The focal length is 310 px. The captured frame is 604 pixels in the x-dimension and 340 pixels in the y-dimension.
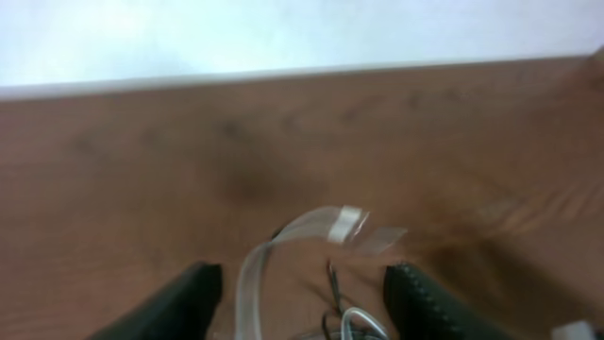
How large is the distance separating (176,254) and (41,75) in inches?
12.13

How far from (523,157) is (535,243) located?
0.548 ft

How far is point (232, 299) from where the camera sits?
1.171 ft

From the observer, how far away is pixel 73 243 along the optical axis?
0.355 m

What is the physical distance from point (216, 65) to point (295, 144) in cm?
17.3

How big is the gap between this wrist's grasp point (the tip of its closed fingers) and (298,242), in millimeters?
315

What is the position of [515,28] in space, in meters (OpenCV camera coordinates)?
(0.404, -0.271, 0.581)

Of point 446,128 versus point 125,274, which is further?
point 446,128

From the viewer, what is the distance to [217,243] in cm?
38.5

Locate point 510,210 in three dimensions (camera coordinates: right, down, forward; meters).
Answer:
(0.332, 0.064, 0.492)

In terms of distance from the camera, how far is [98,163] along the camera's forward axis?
0.407 m

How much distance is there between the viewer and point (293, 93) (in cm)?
52.9

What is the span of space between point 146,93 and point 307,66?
0.262 meters

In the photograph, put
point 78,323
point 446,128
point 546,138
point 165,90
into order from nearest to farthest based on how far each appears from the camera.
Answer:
point 78,323, point 165,90, point 446,128, point 546,138

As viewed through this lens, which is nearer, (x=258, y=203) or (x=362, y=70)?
(x=258, y=203)

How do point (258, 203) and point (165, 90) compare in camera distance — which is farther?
point (165, 90)

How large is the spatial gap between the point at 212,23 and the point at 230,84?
11.5 centimetres

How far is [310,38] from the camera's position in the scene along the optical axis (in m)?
0.473

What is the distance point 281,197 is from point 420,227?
0.207m

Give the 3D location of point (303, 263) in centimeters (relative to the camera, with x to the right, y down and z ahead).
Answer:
(-0.2, 11.9, 39.2)

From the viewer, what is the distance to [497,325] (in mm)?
398

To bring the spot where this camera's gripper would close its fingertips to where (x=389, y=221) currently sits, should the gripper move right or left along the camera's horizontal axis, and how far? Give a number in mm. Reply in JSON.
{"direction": "right", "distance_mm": 123}

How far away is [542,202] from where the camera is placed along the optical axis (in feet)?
1.680

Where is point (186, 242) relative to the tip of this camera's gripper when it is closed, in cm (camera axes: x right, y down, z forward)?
(-14.6, 5.5, 28.4)

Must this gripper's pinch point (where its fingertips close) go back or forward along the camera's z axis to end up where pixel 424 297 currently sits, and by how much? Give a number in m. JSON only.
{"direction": "back", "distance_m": 0.025}

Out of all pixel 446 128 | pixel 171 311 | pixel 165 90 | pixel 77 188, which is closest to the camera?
pixel 171 311

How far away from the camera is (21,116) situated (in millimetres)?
419
